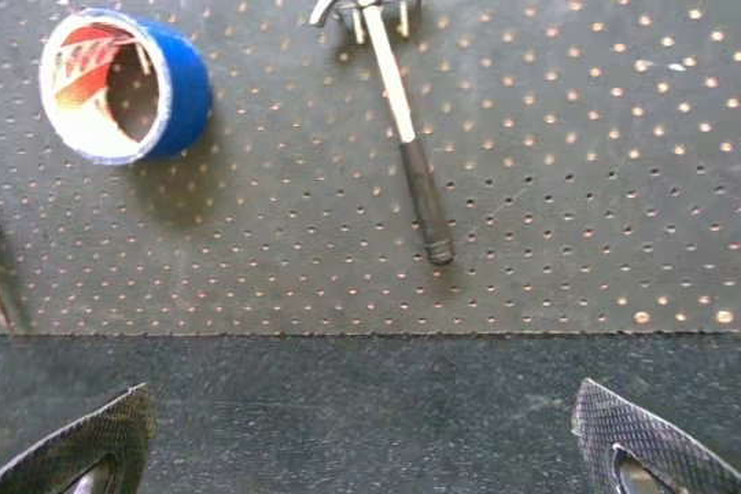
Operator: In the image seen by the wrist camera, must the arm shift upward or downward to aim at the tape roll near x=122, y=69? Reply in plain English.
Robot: Up, in the image.
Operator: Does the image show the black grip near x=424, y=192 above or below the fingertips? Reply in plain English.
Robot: In the image, the black grip near x=424, y=192 is above the fingertips.
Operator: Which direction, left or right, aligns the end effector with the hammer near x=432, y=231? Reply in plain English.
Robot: That's right.
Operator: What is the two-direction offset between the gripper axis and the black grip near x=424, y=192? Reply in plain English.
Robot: Move 3.5 centimeters right and 3.5 centimeters down.
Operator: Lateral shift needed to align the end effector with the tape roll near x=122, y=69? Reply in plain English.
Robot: 17.7 centimeters left.
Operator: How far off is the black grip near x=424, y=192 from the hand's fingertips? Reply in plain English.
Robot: 21.8 centimeters, roughly.
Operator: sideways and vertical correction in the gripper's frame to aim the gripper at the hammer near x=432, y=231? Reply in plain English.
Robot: The gripper should go 4.2 centimeters right and 6.1 centimeters down.
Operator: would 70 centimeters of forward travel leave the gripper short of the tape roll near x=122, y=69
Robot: No.
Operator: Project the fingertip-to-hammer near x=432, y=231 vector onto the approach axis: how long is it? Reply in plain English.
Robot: I'd say 20.7 centimeters.
